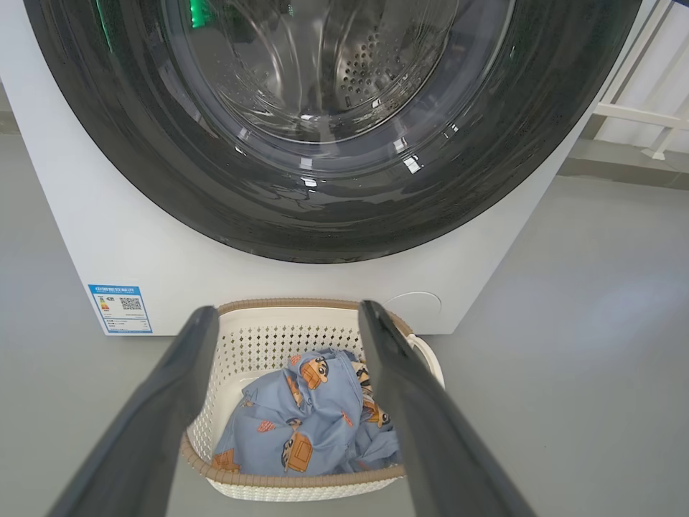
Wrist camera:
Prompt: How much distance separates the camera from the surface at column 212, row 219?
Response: 34.3 centimeters

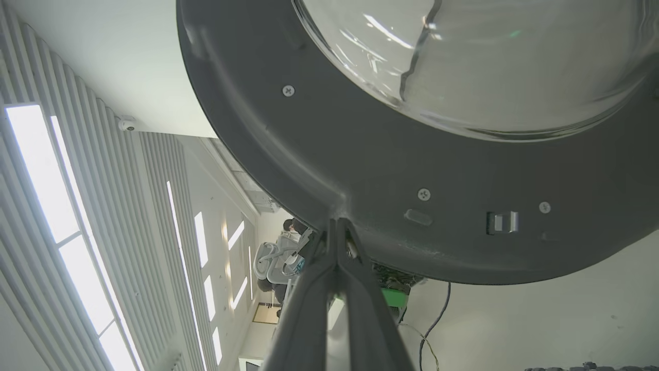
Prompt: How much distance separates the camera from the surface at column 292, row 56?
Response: 16.2 centimeters

